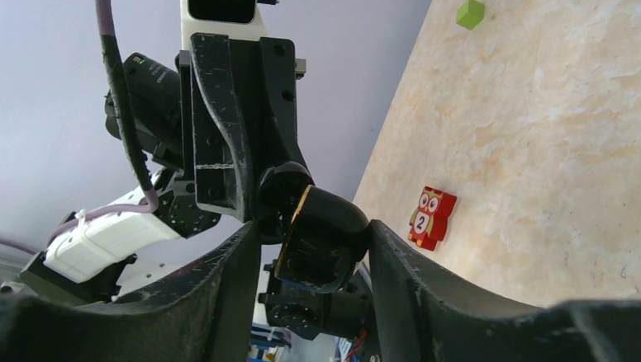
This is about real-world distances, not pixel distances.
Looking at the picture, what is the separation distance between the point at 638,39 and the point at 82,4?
0.765m

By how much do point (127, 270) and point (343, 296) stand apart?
28.5 cm

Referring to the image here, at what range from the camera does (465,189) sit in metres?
0.393

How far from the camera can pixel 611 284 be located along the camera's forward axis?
22.1 centimetres

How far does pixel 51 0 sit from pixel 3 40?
0.357 ft

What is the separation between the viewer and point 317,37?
69.0 cm

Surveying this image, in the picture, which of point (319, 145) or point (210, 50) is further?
point (319, 145)

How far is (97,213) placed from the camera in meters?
0.384

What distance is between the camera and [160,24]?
64.0 centimetres

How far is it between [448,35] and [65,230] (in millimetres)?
588

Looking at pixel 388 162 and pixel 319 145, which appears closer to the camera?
pixel 388 162

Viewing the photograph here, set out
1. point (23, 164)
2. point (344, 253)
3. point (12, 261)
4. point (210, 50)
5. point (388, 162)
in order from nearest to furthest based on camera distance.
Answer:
point (344, 253) < point (210, 50) < point (388, 162) < point (23, 164) < point (12, 261)

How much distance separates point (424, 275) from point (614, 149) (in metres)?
0.243

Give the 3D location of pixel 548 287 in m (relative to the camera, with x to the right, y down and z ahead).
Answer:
(0.170, 0.079, 0.262)

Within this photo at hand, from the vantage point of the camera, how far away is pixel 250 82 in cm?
21.3

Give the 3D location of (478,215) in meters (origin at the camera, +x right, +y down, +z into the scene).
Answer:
(0.161, 0.035, 0.360)

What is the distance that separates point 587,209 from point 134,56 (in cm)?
35.5

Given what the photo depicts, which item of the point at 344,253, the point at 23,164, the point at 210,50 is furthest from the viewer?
the point at 23,164

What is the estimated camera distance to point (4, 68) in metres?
0.623

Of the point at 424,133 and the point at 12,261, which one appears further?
the point at 12,261

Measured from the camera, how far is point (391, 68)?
28.62 inches

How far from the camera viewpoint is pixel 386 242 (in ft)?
0.374

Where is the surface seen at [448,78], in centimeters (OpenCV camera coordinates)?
(18.4, -14.8, 51.0)
